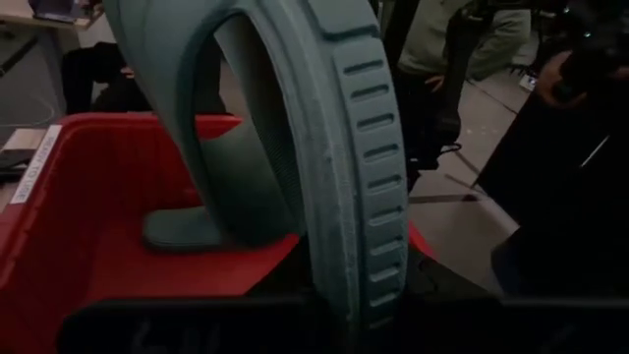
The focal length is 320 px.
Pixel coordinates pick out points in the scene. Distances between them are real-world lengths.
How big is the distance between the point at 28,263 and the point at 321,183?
38.7 cm

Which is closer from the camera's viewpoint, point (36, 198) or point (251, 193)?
point (251, 193)

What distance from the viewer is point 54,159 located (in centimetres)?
39.5

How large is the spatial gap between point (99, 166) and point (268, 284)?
0.53 meters

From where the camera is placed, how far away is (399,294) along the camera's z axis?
6.6cm

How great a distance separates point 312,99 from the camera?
6.4 centimetres

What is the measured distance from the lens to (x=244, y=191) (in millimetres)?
156

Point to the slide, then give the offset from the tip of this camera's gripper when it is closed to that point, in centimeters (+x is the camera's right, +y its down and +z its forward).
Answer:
(325,147), offset (-0.8, -2.5, -4.6)

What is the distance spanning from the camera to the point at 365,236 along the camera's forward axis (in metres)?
0.06

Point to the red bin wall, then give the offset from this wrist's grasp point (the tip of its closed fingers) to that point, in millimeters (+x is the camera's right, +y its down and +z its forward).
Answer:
(88, 197), offset (-359, 8, 373)

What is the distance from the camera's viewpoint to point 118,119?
478 mm

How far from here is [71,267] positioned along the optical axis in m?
0.41

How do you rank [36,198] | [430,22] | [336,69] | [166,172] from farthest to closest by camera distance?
[430,22], [166,172], [36,198], [336,69]

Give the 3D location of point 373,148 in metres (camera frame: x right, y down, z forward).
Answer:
(0.012, -0.006, 0.064)

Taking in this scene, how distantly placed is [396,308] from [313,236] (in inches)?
0.91

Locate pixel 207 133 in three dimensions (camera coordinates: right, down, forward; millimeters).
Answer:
(-152, -64, 442)

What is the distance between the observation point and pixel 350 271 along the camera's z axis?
0.07m

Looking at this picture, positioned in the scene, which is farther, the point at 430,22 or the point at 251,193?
the point at 430,22

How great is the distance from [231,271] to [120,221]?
21.5 cm
